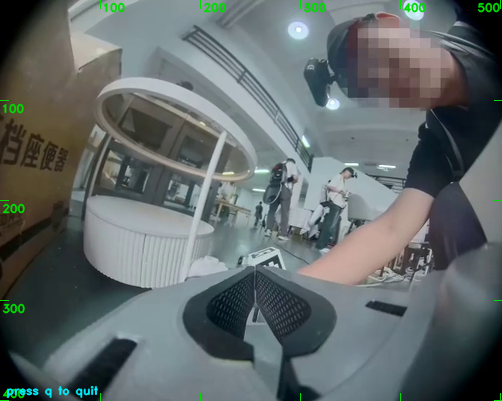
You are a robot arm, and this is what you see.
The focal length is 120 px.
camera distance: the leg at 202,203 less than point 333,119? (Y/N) Y
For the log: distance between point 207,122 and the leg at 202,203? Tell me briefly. Somewhere around 0.16 m.
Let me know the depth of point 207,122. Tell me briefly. The camera is 0.22 m from point 207,122.
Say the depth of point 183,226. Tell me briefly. Roughly 0.36 m from the viewpoint.
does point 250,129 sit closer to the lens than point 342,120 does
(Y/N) Y
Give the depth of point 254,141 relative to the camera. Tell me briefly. 3.83 m from the camera.
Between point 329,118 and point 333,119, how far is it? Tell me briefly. Best guess: 0.15 m.
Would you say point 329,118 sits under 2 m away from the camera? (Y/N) N
